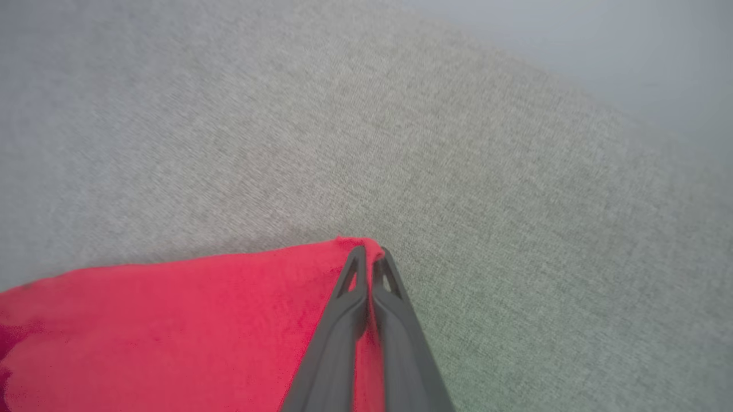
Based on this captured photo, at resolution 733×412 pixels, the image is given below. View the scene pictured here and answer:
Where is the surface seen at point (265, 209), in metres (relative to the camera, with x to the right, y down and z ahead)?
(-0.056, 0.003, 0.158)

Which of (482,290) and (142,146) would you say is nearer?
(482,290)

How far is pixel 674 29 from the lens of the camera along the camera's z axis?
0.183 metres

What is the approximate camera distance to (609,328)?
133 millimetres

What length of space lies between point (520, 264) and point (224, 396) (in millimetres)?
152

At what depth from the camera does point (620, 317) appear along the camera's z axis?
0.438 feet

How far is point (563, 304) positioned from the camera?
0.136m

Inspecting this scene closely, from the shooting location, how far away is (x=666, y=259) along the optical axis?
13.8cm

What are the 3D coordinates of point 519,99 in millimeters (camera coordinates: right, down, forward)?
(85, -59, 156)

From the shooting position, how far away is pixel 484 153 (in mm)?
156

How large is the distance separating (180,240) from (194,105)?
86 mm

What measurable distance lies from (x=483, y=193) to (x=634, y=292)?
0.286ft

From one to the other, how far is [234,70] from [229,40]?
2.6 cm

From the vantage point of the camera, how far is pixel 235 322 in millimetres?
134

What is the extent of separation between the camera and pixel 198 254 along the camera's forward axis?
0.157 m

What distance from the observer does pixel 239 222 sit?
15.8cm

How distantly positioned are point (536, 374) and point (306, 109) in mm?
184

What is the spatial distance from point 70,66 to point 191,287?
205 millimetres

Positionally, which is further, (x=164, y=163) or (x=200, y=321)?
(x=164, y=163)

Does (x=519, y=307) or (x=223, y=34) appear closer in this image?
(x=519, y=307)

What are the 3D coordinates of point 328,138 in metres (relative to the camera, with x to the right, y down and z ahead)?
(-0.022, -0.039, 0.165)
